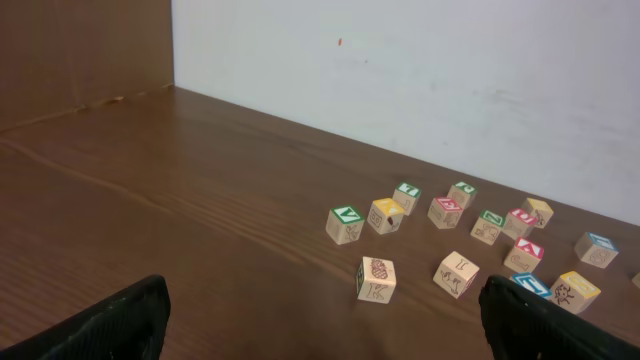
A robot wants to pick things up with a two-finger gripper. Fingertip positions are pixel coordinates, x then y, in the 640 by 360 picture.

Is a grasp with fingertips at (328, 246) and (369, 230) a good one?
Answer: Yes

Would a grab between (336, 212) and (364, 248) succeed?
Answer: Yes

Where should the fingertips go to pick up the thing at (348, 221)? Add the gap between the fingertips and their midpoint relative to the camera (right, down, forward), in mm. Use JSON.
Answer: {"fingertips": [[322, 218], [367, 236]], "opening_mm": 57, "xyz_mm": [26, 55, 384]}

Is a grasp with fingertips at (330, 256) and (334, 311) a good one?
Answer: No

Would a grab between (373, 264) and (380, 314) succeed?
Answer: Yes

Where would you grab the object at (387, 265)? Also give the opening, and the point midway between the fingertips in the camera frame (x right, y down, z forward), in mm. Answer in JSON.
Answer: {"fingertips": [[345, 283], [398, 289]], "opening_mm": 52, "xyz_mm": [48, 102, 314]}

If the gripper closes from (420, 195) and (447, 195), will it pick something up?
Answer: No

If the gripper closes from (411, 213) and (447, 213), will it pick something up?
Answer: No

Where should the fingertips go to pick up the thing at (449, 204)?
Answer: [[425, 223], [464, 219]]

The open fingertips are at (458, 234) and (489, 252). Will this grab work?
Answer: No

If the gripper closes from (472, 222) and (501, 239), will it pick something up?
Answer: Yes

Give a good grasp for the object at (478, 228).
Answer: [[466, 223], [504, 241]]

